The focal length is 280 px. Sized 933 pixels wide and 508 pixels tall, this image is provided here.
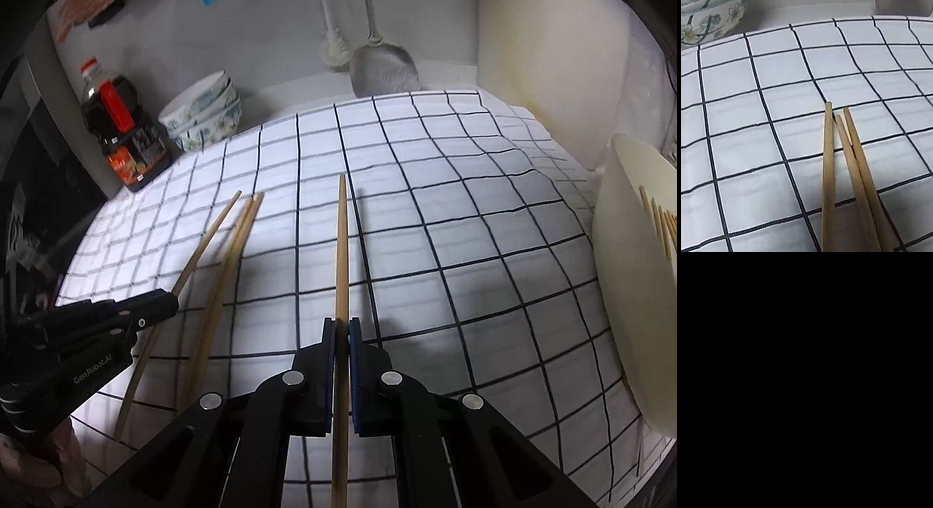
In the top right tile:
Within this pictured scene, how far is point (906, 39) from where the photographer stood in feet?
0.962

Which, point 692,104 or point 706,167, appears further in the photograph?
point 692,104

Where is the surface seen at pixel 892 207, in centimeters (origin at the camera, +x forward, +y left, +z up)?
(15.7, -5.3, -4.9)

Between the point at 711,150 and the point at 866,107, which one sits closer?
the point at 711,150

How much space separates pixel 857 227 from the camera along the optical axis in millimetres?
147

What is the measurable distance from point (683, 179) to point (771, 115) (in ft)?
0.262

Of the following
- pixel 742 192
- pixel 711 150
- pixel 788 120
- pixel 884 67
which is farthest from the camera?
pixel 884 67

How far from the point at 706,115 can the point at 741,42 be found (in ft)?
0.284

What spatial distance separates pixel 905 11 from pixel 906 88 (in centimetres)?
14.5

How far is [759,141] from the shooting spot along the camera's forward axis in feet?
0.621

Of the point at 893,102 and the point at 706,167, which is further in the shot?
the point at 893,102

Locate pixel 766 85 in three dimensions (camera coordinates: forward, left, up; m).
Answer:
(0.231, 0.034, 0.035)

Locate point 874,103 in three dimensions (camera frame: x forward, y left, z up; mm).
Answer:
(224, -56, 20)

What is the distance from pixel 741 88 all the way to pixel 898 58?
0.161 m

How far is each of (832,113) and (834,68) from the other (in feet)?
0.206

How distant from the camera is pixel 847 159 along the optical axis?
17.9 centimetres

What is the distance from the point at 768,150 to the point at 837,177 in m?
0.050

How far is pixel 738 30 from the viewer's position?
0.313 metres

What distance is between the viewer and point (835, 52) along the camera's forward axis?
0.262m

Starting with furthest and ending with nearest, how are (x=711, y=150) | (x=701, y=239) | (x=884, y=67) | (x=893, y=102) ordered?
(x=884, y=67) > (x=893, y=102) > (x=711, y=150) > (x=701, y=239)

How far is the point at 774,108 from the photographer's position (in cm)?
21.4

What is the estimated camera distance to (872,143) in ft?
0.634

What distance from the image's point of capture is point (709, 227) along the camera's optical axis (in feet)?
0.470
